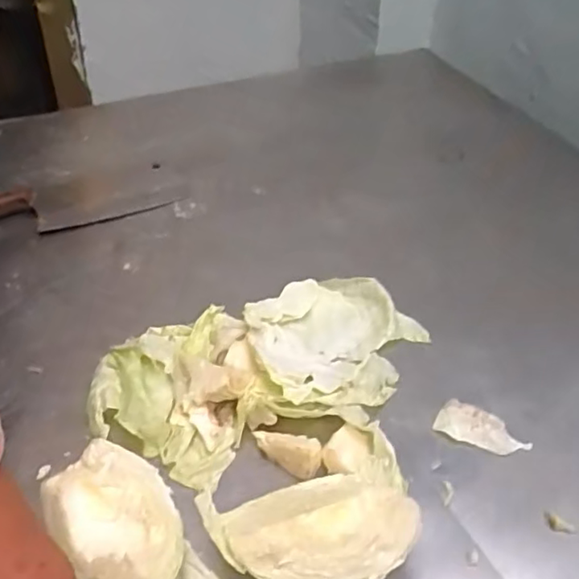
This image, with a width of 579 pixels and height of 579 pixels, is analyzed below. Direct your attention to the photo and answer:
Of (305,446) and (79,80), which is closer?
(305,446)

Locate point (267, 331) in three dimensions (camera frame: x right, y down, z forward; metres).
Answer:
(-0.021, 0.040, 0.582)

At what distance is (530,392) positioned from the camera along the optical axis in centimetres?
56.1

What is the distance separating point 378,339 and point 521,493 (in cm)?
18.7

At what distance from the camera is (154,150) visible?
0.880 meters

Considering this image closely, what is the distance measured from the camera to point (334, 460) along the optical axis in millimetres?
486

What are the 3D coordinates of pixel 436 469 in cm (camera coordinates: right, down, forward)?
(12.1, 14.8, 50.5)

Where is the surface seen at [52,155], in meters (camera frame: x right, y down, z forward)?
(-0.342, -0.193, 0.885)

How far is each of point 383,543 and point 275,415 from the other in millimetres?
139

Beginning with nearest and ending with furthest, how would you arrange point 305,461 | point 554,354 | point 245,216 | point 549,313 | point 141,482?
1. point 141,482
2. point 305,461
3. point 554,354
4. point 549,313
5. point 245,216

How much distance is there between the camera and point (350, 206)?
767mm

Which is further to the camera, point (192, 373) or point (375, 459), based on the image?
point (192, 373)

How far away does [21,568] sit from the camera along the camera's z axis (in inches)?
12.46

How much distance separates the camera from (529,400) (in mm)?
553

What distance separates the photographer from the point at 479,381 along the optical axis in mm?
576

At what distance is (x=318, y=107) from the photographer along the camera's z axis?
3.217 ft

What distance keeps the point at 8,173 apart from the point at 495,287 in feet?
2.211

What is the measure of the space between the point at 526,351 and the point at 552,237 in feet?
0.691

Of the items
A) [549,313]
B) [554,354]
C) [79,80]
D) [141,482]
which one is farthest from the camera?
[79,80]

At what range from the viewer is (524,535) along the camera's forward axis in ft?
1.508

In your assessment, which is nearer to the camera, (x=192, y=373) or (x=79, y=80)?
(x=192, y=373)

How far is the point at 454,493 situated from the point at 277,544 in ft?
0.548

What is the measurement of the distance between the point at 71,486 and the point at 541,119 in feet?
2.987
